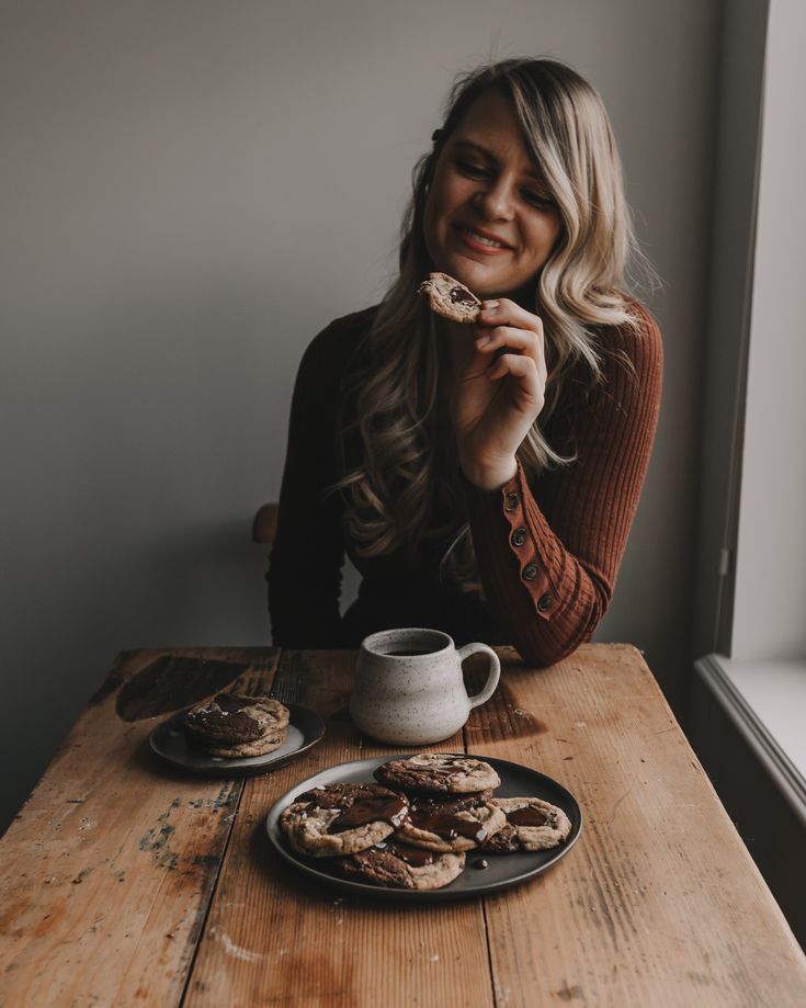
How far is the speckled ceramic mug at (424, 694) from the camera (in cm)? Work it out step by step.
Endpoints: (351, 687), (497, 687)
Physical size ≈ 15.2 cm
Apparent size = 497 − 351 = 146 px
Focal length ≈ 960 px
Distance from the camera = focal length × physical size ÷ apparent size = 960 × 15.2 ÷ 146 = 99.9 cm
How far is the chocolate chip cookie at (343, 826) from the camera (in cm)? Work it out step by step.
Endpoints: (279, 827), (408, 809)
Physical size ≈ 10.9 cm
Apparent size = √((408 − 279)² + (827 − 809)²) = 130 px
Distance from the camera = focal length × physical size ÷ apparent size = 960 × 10.9 ÷ 130 = 80.5 cm
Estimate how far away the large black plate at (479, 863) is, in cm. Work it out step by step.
Endpoints: (264, 826), (581, 832)
Physical size ≈ 26.1 cm
Apparent size = √((581 − 264)² + (832 − 826)²) = 317 px
Distance from the camera = focal length × physical size ÷ apparent size = 960 × 26.1 ÷ 317 = 79.0 cm
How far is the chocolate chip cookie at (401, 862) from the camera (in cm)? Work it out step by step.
Endpoints: (343, 858), (454, 880)
Physical size ≈ 8.9 cm
Apparent size = √((454 − 343)² + (880 − 858)²) = 113 px
Distance from the camera = focal length × physical size ÷ apparent size = 960 × 8.9 ÷ 113 = 75.6 cm
